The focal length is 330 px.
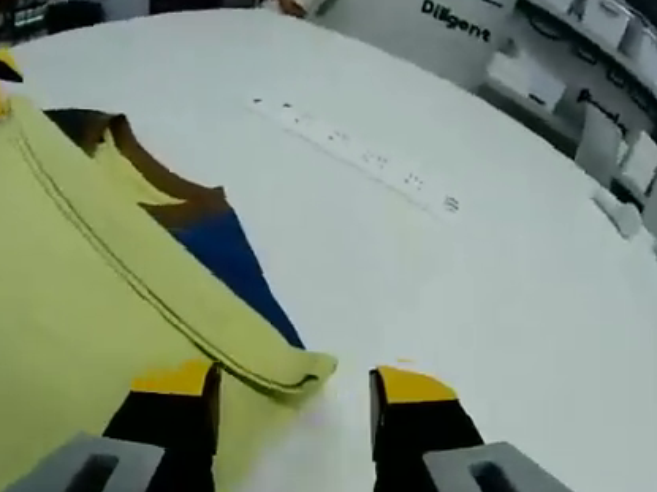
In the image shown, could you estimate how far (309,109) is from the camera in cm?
35.6

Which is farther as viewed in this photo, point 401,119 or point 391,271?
point 401,119

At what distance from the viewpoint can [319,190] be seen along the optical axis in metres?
0.256

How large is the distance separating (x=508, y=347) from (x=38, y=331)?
0.280 meters

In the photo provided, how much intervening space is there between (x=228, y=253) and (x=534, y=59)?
2138 mm

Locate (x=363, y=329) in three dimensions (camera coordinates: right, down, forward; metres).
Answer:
(0.020, 0.047, 0.183)

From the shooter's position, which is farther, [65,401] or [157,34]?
[157,34]

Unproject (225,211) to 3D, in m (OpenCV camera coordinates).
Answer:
(-0.062, -0.021, 0.197)

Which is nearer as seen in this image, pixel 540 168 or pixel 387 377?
pixel 387 377

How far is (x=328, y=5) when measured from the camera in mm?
1540

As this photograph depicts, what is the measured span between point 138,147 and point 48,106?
0.153 m

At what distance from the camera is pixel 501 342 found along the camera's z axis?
0.207 metres

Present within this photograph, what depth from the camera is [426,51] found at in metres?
2.053

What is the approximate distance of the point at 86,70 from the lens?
0.295 m

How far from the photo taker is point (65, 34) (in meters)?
0.382

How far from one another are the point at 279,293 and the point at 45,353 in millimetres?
127

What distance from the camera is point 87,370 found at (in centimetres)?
11.2

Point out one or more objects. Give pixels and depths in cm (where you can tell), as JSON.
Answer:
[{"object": "garment", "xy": [0, 279]}, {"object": "blue panel", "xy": [222, 253], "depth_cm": 18.1}]
